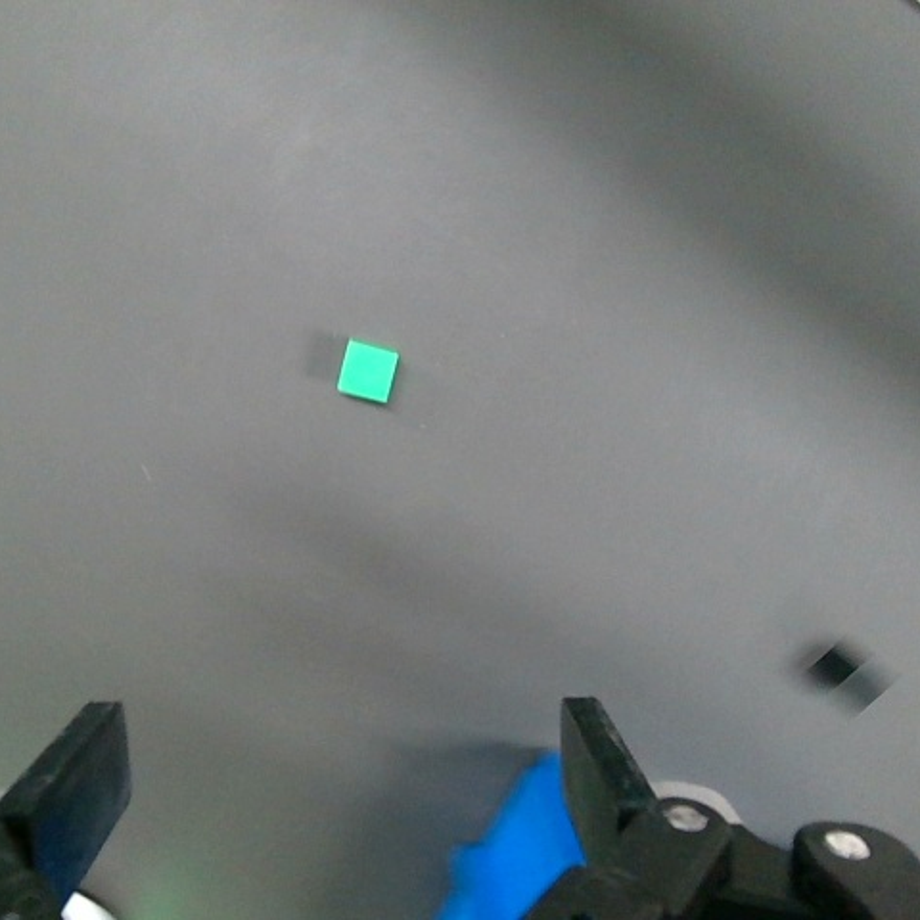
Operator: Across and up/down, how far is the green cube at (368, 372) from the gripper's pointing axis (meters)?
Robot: left by 0.008, up by 0.098
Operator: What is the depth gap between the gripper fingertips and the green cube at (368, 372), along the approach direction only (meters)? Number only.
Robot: 0.381
